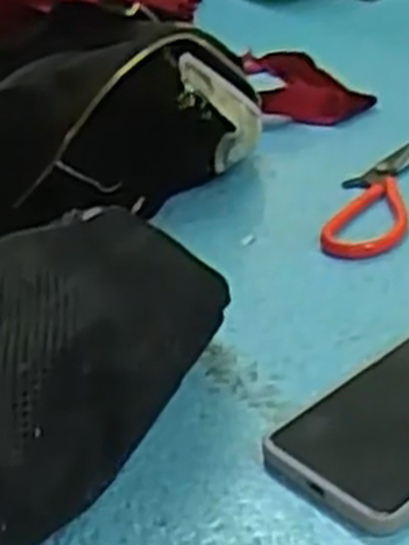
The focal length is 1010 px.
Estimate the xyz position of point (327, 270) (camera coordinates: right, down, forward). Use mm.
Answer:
(71, -1, 580)

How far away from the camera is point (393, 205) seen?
0.62 metres

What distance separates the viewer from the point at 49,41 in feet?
2.06

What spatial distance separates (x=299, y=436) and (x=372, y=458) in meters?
0.04

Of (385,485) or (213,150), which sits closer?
(385,485)

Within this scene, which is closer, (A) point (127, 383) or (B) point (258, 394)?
(A) point (127, 383)

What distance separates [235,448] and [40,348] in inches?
4.52

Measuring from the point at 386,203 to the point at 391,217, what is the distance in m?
0.01

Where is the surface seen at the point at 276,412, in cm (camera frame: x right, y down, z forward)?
(3.5, 6.8, 48.1)

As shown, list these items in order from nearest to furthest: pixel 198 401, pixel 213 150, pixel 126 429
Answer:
pixel 126 429
pixel 198 401
pixel 213 150

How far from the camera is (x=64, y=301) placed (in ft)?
1.35

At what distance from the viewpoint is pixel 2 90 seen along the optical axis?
1.892 feet

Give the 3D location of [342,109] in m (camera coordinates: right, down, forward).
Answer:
(0.102, -0.119, 0.745)

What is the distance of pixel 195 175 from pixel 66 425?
0.987ft

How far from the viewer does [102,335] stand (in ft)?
1.32

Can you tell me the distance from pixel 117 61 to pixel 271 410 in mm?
232

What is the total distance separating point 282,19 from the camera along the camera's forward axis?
99.0 cm

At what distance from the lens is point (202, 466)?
1.491 ft

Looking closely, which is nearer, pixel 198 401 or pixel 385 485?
pixel 385 485

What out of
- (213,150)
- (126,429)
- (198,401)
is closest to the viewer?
(126,429)

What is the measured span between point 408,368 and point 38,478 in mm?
193

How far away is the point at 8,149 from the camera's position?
0.58 m

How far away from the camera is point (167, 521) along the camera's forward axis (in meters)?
0.43
